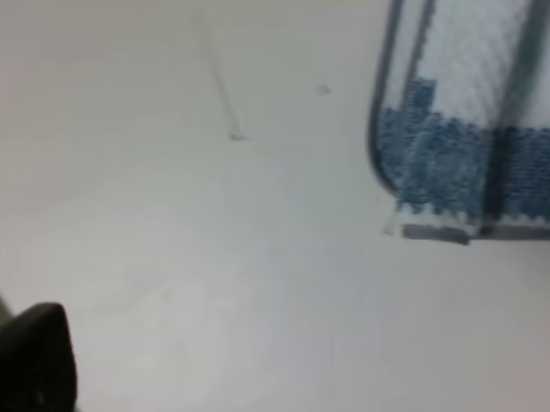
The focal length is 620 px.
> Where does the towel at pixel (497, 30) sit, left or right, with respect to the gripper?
The answer is right.
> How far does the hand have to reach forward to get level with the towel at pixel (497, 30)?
Still 17.3 cm.
